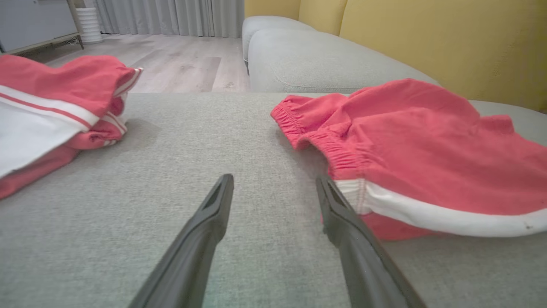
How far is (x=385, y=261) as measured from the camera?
62 millimetres

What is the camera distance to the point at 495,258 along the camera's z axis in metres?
0.133

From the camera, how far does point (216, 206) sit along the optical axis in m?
0.081

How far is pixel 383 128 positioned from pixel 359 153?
2.28 inches

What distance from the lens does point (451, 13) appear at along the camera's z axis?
2.115 ft

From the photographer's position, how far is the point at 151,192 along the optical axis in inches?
6.20

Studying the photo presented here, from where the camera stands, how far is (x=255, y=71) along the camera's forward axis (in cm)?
86.6

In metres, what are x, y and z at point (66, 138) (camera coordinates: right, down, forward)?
(-0.172, -0.021, 0.166)

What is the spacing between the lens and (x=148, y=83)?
1385 mm

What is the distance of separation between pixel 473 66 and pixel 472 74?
22 millimetres

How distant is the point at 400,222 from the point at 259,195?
9.7 cm

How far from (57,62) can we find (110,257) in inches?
96.38

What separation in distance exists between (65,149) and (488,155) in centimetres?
36.8

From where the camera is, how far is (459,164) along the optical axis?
0.170m

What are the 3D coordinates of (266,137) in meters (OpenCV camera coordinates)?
(-0.008, -0.029, 0.224)

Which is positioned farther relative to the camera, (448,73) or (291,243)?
(448,73)

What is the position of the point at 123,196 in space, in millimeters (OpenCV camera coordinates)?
(-112, 25, 153)

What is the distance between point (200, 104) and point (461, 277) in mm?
317

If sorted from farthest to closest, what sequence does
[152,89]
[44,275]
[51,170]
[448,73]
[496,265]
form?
[152,89]
[448,73]
[51,170]
[496,265]
[44,275]

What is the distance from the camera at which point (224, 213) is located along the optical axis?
0.278 feet

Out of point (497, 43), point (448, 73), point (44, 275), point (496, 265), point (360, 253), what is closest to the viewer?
point (360, 253)

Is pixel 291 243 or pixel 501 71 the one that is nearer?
pixel 291 243

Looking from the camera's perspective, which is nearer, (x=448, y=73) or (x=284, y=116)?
(x=284, y=116)
